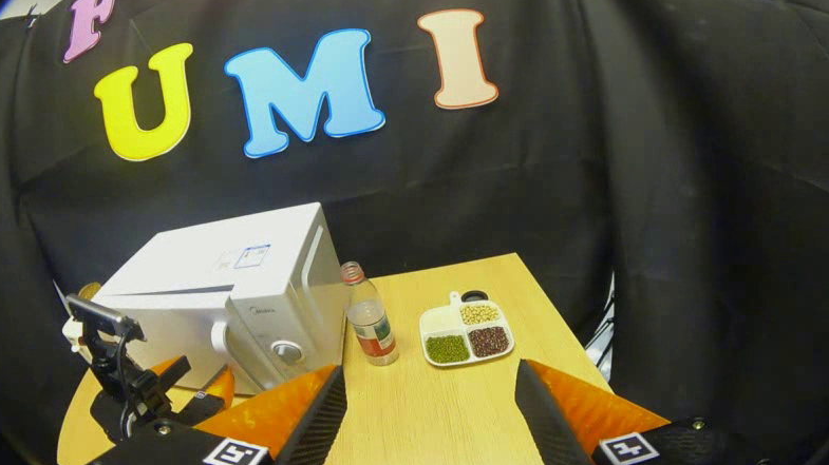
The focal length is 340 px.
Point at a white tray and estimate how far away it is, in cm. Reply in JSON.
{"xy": [440, 321], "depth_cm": 60.7}
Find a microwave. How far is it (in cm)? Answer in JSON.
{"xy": [229, 289], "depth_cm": 39.0}
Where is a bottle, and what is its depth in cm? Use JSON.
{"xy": [365, 313], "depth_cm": 48.7}
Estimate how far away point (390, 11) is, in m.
0.655
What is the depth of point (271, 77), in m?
0.664
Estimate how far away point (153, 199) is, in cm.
68.7
